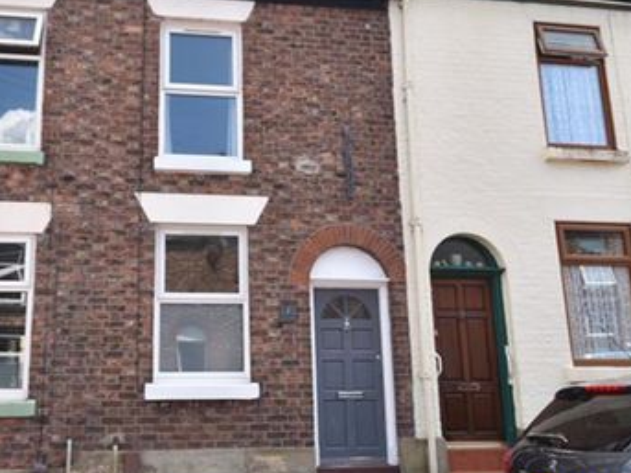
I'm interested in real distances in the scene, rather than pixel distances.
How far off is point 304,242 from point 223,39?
2874 mm

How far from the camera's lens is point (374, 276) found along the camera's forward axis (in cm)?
759

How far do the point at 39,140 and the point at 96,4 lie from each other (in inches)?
75.0

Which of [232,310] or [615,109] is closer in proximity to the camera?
[232,310]

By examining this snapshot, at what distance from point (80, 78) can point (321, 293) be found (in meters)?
3.92

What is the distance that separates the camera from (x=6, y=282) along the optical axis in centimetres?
634

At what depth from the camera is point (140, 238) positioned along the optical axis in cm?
681

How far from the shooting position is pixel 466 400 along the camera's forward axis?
309 inches

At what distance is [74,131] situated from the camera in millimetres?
6864

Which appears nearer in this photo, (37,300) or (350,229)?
(37,300)

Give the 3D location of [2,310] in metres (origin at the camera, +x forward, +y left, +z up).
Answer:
(6.30, 3.52, -0.82)

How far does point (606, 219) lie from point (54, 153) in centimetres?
707

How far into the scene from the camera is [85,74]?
7075 millimetres

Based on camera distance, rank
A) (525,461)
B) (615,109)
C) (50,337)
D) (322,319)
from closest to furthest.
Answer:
(525,461) → (50,337) → (322,319) → (615,109)

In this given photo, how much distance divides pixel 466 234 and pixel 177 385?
4081mm

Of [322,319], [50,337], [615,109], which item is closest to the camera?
[50,337]

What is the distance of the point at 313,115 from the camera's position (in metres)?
7.83

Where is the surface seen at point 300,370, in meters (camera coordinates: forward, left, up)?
(6.99, 0.19, -1.56)

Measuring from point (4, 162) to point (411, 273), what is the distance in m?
5.01

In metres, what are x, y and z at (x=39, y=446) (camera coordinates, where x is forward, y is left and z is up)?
(5.93, 2.93, -2.24)

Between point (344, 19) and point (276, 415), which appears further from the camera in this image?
point (344, 19)

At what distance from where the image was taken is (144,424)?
20.8 feet

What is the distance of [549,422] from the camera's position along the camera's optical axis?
472cm
